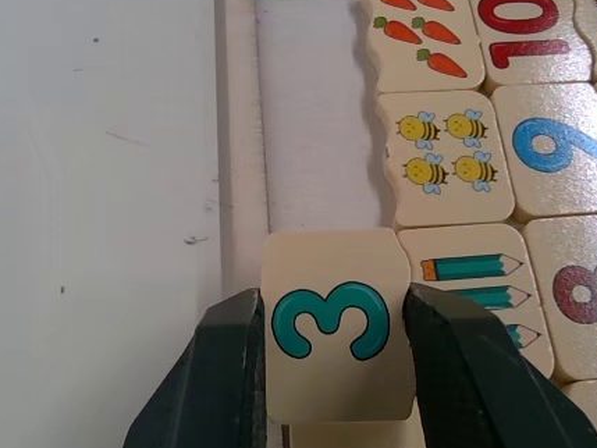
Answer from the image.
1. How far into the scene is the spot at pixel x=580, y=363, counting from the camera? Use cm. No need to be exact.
~11 cm.
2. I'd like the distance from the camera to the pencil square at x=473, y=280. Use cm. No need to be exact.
~12 cm.
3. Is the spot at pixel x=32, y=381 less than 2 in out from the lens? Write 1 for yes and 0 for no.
0
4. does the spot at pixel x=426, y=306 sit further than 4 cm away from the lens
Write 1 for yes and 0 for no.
1
